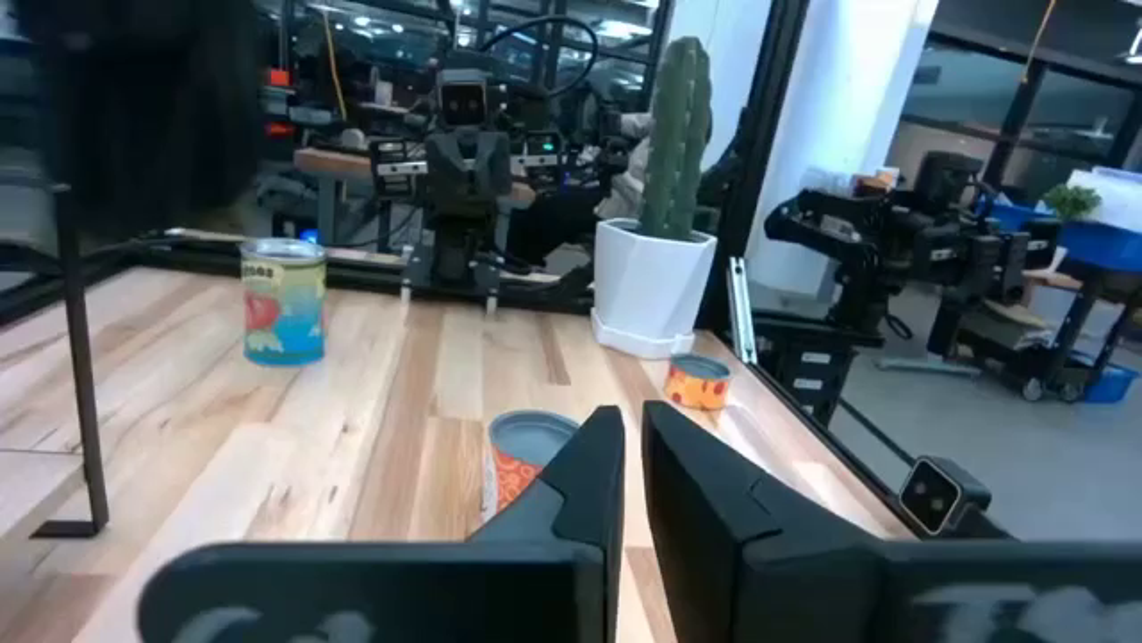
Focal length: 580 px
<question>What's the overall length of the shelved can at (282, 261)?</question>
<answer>about 4.3 inches</answer>
